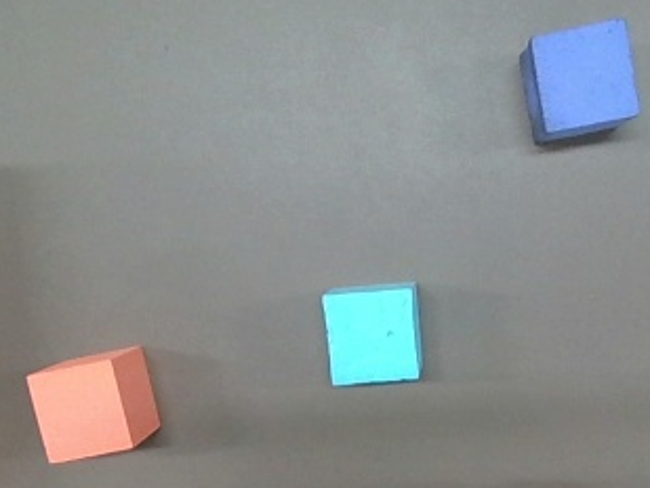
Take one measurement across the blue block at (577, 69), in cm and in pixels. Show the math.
Real span ≈ 6.1 cm
Edges: (569, 30), (591, 131)
Apparent span = sqrt((591 - 569)^2 + (131 - 30)^2) = 103 px
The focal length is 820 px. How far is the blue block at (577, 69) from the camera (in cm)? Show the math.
Distance = focal length * real span / apparent span = 820 * 6.1 / 103 = 48.6 cm
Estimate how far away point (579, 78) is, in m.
0.496
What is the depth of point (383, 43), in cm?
55.3
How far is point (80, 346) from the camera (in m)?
0.596
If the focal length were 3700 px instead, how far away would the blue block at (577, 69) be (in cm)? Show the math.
Distance = focal length * real span / apparent span = 3700 * 6.1 / 103 = 219.1 cm
